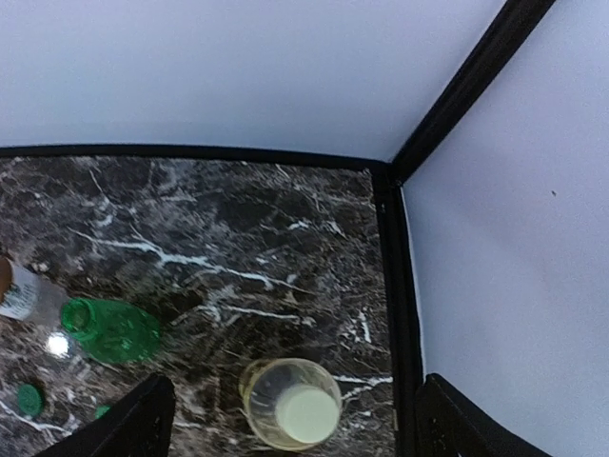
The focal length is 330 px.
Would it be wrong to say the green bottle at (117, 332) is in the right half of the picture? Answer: yes
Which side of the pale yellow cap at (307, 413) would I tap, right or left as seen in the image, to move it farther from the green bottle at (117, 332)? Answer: left
